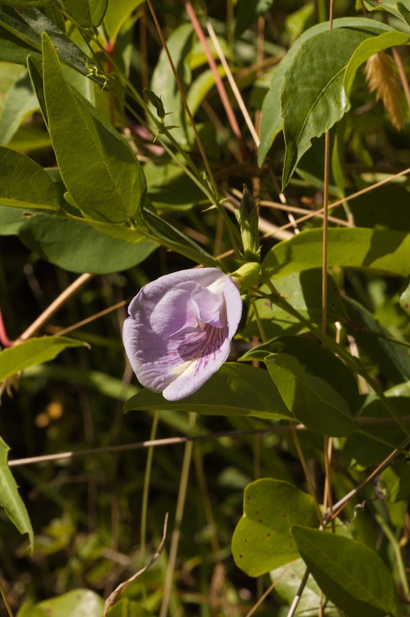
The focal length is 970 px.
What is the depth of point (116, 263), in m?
0.369
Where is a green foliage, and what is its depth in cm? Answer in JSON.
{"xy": [94, 155], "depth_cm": 29.5}
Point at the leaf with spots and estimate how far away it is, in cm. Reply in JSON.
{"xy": [270, 525], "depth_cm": 34.6}
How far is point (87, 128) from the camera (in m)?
0.291
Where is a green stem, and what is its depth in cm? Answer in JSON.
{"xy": [178, 146], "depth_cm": 29.9}
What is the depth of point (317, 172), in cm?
39.5
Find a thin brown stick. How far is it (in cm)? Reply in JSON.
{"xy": [149, 443], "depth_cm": 37.3}
